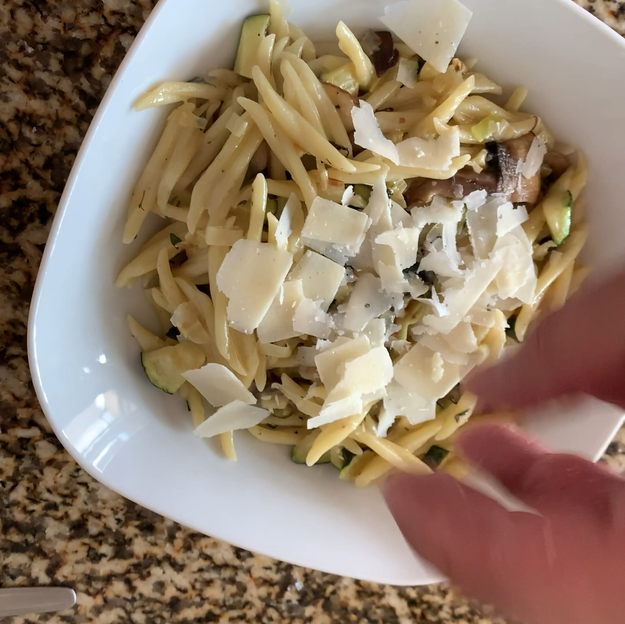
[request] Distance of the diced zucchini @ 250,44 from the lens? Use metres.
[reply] About 0.318 m
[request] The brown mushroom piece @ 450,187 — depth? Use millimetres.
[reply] About 348 mm
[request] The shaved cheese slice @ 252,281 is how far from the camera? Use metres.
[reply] About 0.332 m
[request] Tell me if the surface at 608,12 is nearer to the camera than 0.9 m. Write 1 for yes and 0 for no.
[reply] 1
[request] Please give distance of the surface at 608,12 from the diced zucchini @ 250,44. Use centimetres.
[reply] About 15.0 cm
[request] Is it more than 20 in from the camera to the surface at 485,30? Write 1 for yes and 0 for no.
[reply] 0
